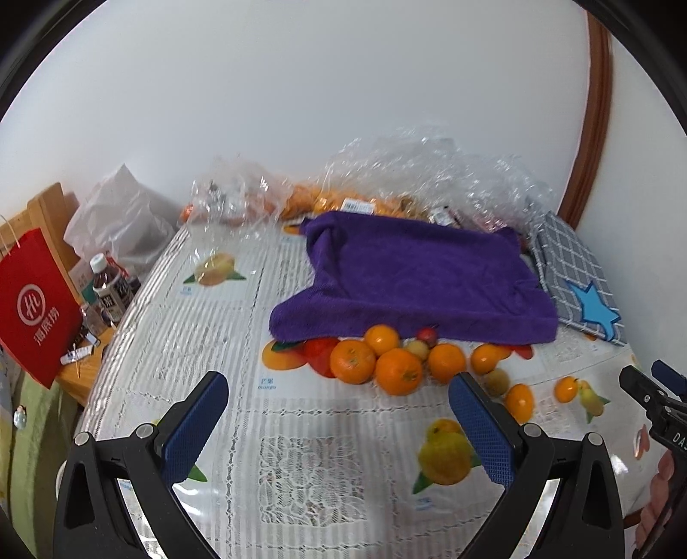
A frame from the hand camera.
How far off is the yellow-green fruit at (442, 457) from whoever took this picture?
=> The camera is separated from the yellow-green fruit at (442, 457) by 18.2 cm.
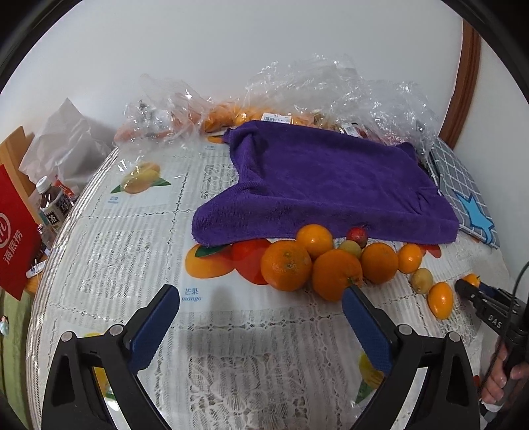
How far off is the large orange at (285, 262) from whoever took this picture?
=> The camera is separated from the large orange at (285, 262) by 14.9 cm.
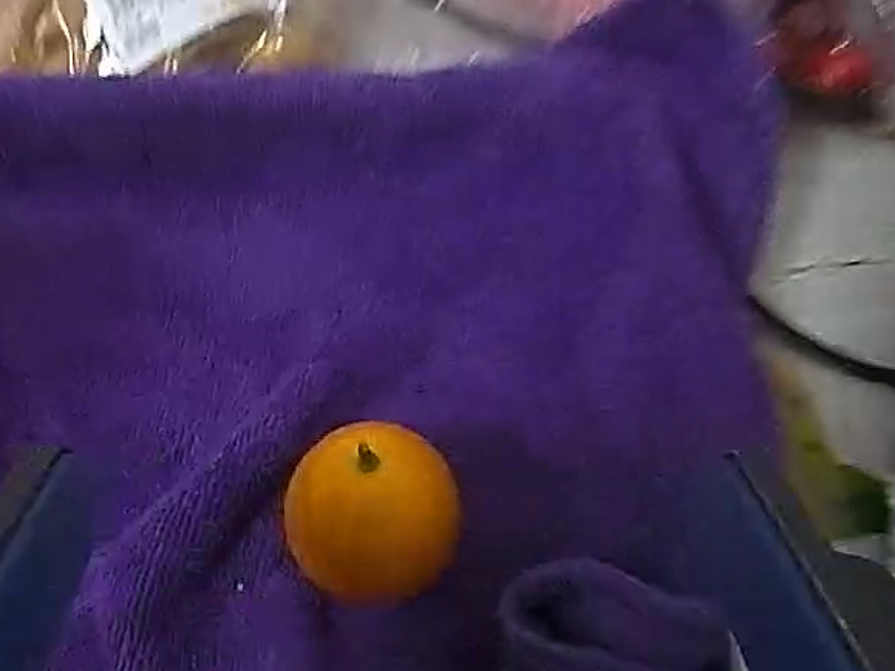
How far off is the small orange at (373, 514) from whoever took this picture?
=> The camera is separated from the small orange at (373, 514) by 15.2 cm.
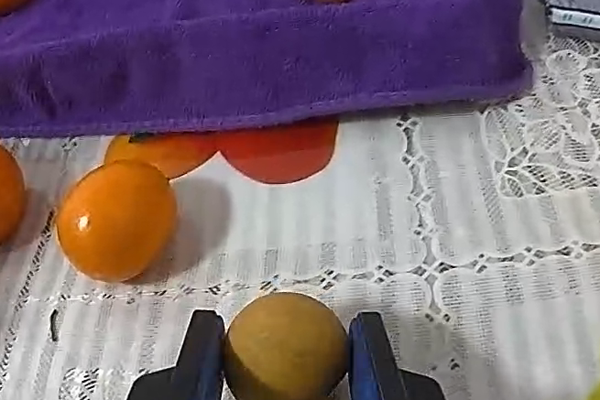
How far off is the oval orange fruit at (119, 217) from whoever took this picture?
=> The camera is separated from the oval orange fruit at (119, 217) by 14.6 cm.
